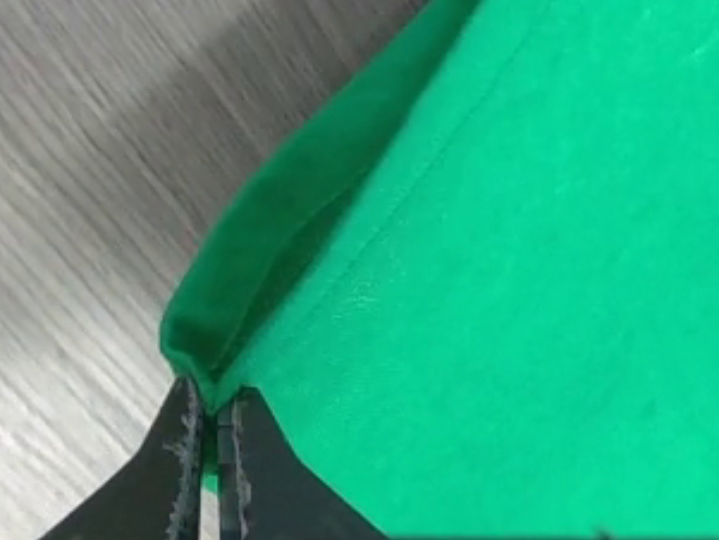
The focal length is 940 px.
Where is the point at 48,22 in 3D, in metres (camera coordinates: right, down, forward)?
(-0.065, -0.052, 0.192)

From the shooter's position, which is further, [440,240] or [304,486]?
[440,240]

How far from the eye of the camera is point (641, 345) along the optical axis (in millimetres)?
294

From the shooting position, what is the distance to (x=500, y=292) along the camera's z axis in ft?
0.860

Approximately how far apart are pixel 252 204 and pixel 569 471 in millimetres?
139

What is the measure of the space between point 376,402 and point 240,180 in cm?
7.4

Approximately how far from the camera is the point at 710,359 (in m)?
0.309

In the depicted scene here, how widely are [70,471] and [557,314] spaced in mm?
141

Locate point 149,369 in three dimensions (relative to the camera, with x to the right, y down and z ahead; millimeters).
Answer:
(-52, 24, 225)

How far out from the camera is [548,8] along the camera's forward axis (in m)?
0.241

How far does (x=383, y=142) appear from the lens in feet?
0.761

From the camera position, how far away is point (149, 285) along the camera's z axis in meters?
0.219

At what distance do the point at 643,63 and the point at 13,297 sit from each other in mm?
173

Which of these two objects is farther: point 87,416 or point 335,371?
point 335,371

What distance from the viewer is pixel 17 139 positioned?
0.196 metres

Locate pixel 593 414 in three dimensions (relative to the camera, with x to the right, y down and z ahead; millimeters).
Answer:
(70, 44, 294)

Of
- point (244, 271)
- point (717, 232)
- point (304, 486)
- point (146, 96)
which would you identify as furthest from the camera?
point (717, 232)

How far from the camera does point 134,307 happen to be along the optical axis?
21.9 centimetres

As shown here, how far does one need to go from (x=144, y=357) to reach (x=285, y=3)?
90 millimetres

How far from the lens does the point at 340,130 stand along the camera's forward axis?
22.7 cm

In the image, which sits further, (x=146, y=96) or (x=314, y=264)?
(x=314, y=264)

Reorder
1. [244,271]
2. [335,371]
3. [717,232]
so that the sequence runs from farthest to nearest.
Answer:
[717,232] → [335,371] → [244,271]

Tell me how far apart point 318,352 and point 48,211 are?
0.258 ft
